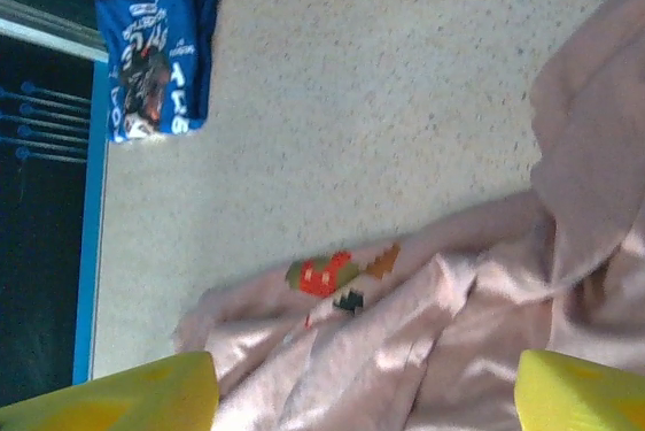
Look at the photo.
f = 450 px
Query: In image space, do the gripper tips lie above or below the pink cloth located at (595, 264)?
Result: In the picture, the gripper tips are below the pink cloth located at (595, 264).
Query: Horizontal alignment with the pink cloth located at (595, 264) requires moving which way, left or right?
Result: Measured against the claw, the pink cloth located at (595, 264) lies right.
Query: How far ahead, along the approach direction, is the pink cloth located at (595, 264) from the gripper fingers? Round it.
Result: Only counting the approach direction, the pink cloth located at (595, 264) is forward of the fingertip plane by 14 cm.
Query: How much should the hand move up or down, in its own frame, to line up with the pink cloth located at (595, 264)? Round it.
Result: The gripper's vertical error to the pink cloth located at (595, 264), expressed in its own frame, is 7 cm down.
